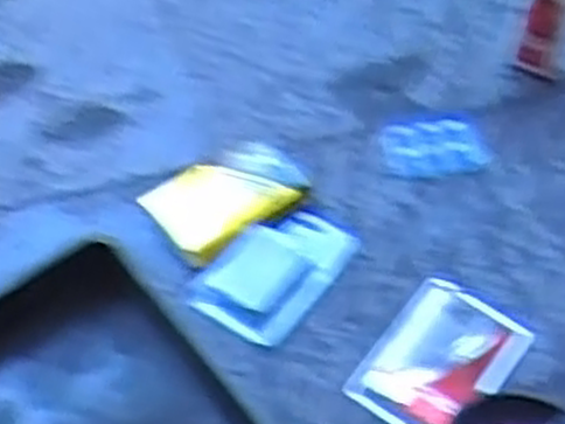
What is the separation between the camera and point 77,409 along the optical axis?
2.426 ft

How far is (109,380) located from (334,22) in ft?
1.462

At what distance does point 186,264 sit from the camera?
0.809m

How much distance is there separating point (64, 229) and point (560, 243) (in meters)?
0.443

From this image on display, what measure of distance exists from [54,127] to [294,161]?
243 millimetres

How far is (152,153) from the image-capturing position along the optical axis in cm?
89.8

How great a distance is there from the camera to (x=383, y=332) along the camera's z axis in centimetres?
77.7

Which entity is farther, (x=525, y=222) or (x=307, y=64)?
(x=307, y=64)

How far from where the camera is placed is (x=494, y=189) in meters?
0.844

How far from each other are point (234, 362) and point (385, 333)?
0.129 m

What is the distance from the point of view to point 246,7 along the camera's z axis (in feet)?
3.324

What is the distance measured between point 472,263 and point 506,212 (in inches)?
2.40

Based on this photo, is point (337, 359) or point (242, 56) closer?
point (337, 359)

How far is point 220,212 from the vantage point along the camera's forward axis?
33.21 inches

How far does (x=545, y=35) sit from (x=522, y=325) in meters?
0.294

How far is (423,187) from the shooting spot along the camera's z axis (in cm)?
86.6

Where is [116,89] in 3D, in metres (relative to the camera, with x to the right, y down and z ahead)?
(-0.167, -0.122, 0.950)

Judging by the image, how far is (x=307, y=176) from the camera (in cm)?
86.0

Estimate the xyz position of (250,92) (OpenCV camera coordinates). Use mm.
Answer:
(-32, -118, 944)

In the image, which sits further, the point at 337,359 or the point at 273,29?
the point at 273,29

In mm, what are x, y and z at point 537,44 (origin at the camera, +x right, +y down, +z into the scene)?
(243, -158, 908)
